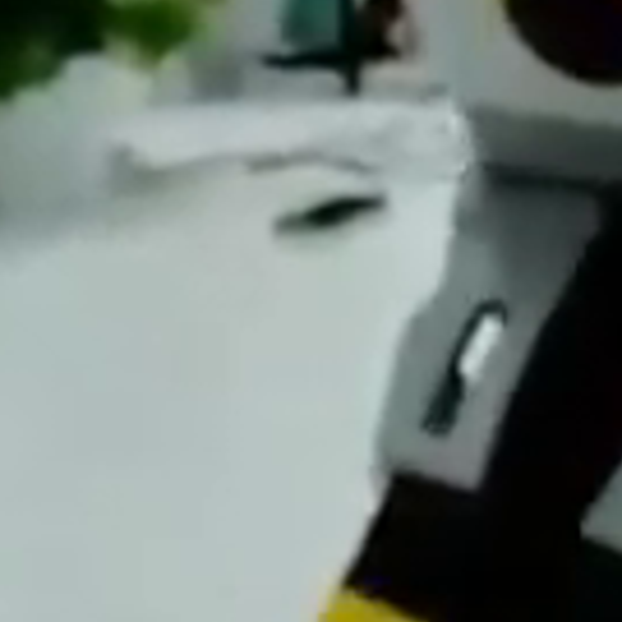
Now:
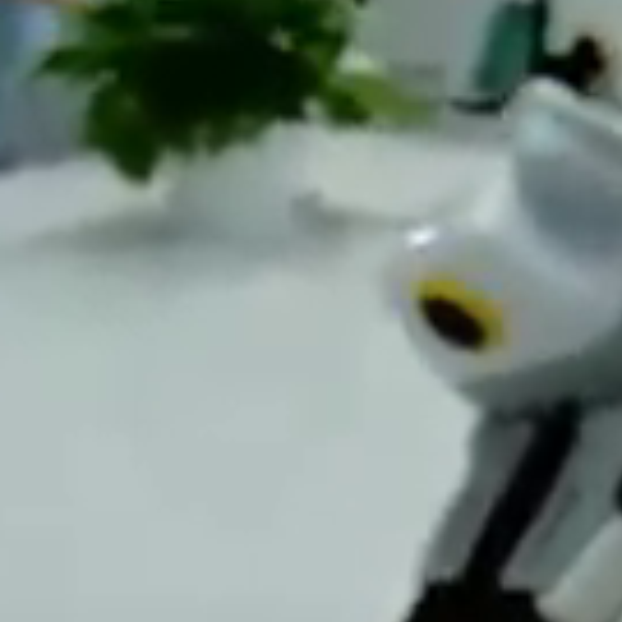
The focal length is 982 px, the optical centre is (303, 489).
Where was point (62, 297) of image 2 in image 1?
out of view
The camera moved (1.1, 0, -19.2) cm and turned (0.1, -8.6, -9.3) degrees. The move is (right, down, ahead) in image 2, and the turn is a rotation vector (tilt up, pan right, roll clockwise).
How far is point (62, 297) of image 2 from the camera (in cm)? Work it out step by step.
Match in image 1: out of view, so can't triangulate
Depth by eye: about 78.3 cm
